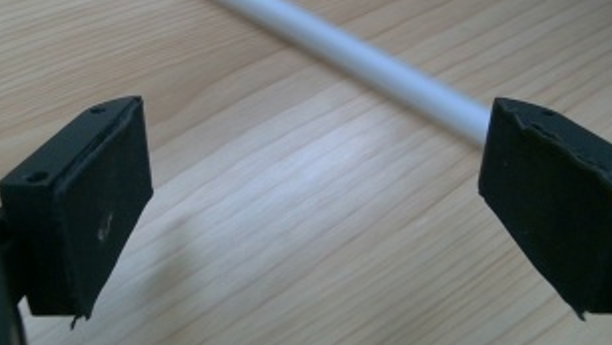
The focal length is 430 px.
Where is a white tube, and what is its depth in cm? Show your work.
Location: (387, 72)
Opposite edges: (305, 47), (320, 19)
Span in pixels = √((320 - 305)² + (47 - 19)²) = 32 px
Actual span ≈ 1.3 cm
Depth = focal length · actual span / span in pixels = 430 · 1.3 / 32 = 17.5 cm
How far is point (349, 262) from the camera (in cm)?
12.9
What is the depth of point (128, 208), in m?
0.08
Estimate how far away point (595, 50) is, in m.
0.18
